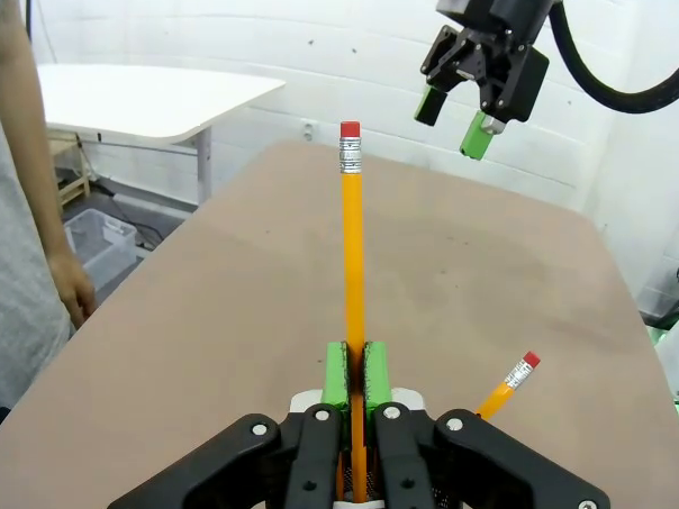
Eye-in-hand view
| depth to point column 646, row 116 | 1.2 m. |
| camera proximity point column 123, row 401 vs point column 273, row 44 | Point column 123, row 401. |
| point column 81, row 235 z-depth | 1.7 m. |
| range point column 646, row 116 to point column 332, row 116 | 1.3 m. |
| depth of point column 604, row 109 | 1.2 m. |
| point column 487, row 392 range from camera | 0.3 m. |
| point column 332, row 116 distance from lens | 1.6 m. |
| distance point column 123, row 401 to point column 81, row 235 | 1.8 m. |
